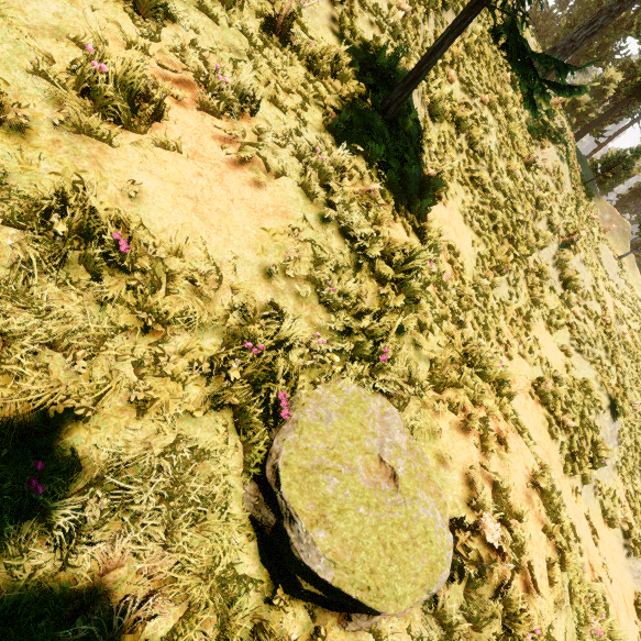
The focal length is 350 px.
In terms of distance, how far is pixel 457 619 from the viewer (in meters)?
2.47

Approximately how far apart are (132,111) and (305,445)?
9.50ft

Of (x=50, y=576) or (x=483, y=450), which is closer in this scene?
(x=50, y=576)

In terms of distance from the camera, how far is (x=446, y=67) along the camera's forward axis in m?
9.41

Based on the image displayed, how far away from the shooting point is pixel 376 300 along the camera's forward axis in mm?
3716

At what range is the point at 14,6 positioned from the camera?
8.82 ft

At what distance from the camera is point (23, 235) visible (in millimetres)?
2199

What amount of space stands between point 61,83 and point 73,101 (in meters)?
0.16

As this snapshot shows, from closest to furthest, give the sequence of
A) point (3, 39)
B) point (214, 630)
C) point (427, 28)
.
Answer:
1. point (214, 630)
2. point (3, 39)
3. point (427, 28)

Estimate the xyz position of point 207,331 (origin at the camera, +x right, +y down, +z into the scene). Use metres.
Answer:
(-0.85, 0.09, 2.70)

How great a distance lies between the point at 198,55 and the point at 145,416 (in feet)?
11.5

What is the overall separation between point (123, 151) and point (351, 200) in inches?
86.3

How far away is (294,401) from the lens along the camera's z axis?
111 inches

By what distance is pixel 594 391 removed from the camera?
972 cm

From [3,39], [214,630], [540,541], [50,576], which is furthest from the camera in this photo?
[540,541]

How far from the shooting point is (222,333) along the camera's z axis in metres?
2.77

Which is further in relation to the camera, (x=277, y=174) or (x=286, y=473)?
(x=277, y=174)

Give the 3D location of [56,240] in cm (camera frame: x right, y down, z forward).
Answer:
(-155, -47, 215)

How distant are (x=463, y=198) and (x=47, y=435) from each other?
31.1ft

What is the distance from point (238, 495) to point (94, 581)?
2.81ft

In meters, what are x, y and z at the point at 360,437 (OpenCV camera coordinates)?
(0.31, 0.90, 2.66)

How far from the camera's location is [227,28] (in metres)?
4.13

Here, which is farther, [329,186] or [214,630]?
[329,186]
